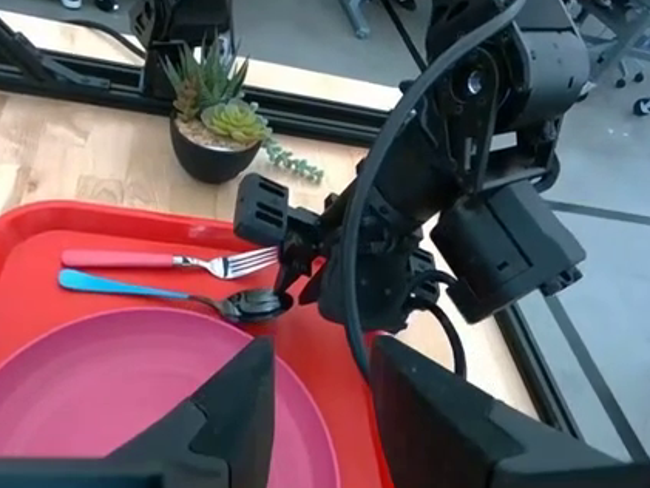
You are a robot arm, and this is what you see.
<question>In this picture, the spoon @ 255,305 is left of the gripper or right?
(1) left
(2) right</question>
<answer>(1) left</answer>
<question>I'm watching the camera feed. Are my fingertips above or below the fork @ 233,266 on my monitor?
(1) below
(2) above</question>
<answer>(1) below</answer>
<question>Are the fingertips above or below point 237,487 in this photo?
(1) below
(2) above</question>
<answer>(2) above</answer>
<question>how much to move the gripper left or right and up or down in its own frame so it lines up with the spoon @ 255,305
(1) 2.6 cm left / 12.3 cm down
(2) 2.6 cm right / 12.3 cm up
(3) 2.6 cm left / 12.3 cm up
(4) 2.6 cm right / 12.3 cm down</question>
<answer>(1) 2.6 cm left / 12.3 cm down</answer>
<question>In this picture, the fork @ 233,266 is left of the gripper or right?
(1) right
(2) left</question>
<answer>(2) left</answer>
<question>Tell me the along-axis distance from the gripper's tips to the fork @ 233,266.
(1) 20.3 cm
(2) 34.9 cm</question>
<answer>(2) 34.9 cm</answer>
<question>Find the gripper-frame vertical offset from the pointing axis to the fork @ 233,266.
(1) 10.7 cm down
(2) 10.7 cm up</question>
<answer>(1) 10.7 cm down</answer>
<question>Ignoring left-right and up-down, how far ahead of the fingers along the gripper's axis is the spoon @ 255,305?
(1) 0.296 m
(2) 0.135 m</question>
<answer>(1) 0.296 m</answer>
